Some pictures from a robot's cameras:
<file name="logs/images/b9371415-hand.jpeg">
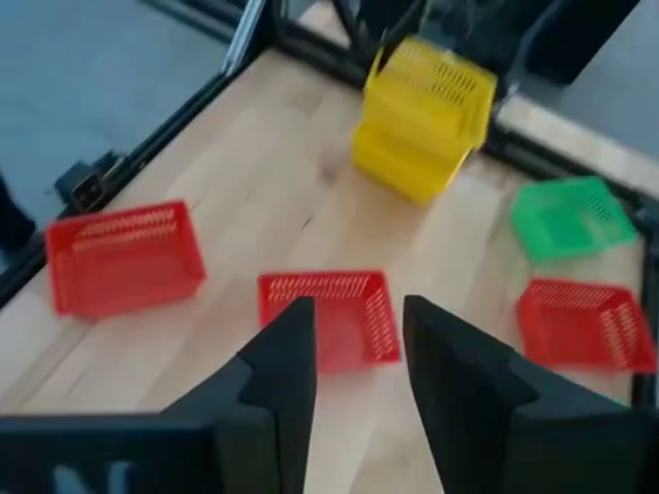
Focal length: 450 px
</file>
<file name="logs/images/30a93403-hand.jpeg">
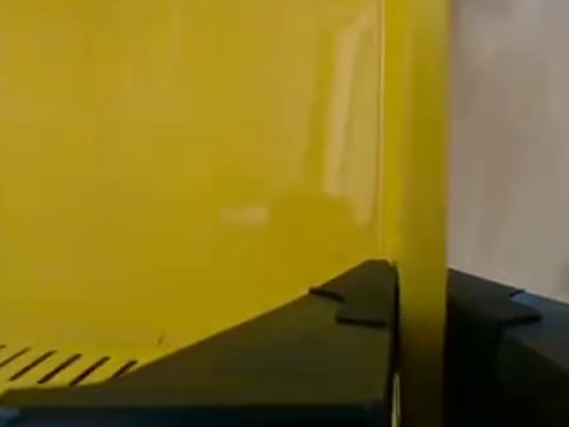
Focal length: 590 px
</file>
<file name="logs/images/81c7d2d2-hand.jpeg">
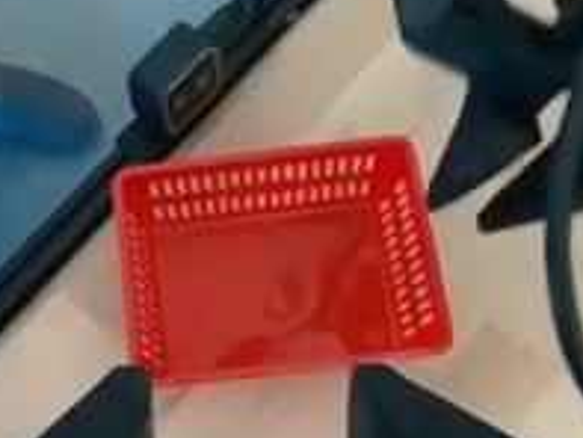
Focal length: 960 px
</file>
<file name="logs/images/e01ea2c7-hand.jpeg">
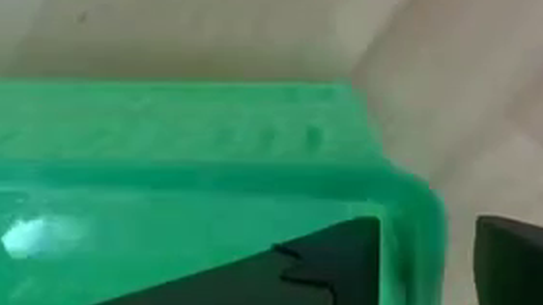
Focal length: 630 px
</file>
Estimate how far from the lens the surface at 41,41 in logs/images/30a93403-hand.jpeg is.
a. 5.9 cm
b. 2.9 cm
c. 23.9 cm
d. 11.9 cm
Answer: c. 23.9 cm
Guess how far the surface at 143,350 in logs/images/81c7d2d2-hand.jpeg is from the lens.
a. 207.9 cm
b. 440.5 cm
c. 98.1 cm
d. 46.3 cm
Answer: d. 46.3 cm
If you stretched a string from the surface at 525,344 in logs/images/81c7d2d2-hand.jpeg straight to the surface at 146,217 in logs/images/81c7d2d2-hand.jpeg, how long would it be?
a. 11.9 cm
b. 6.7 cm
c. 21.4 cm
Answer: c. 21.4 cm
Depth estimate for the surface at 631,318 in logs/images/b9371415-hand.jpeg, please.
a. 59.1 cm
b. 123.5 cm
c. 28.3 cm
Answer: a. 59.1 cm
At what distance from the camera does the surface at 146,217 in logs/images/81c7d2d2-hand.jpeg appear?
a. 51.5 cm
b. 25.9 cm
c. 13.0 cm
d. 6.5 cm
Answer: a. 51.5 cm
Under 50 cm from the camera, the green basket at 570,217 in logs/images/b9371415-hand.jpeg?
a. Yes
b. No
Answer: b. No
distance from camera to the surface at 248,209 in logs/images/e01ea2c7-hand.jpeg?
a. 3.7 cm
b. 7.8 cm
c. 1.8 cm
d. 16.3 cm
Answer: d. 16.3 cm
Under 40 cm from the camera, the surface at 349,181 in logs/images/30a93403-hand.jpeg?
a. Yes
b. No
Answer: a. Yes
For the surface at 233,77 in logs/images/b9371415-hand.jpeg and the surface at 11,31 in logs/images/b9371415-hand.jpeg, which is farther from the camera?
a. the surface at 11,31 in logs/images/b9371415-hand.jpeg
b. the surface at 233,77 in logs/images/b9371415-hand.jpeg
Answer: a. the surface at 11,31 in logs/images/b9371415-hand.jpeg
